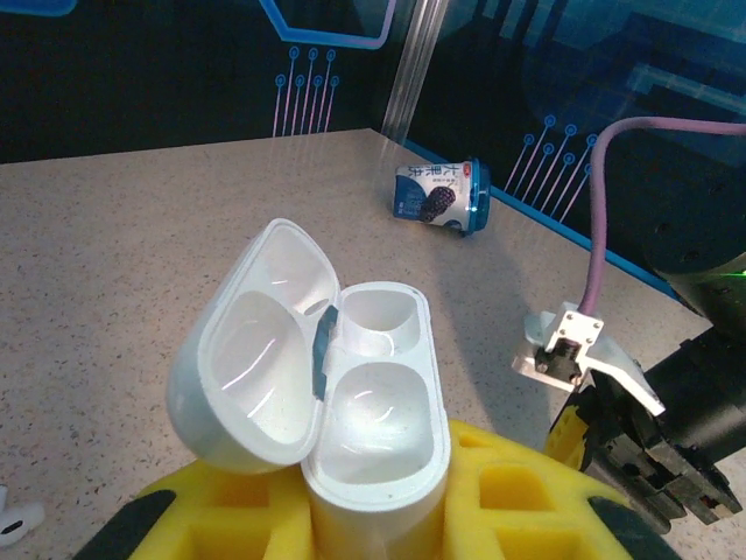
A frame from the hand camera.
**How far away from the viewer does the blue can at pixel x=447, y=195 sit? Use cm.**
That's 54.9 cm.

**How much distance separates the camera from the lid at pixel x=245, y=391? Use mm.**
Its depth is about 59 mm.

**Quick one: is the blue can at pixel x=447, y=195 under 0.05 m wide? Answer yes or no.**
no

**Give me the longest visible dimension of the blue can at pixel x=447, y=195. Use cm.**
I make the blue can at pixel x=447, y=195 about 11.2 cm.

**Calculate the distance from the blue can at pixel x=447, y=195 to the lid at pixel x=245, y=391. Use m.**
Estimated: 0.514 m.

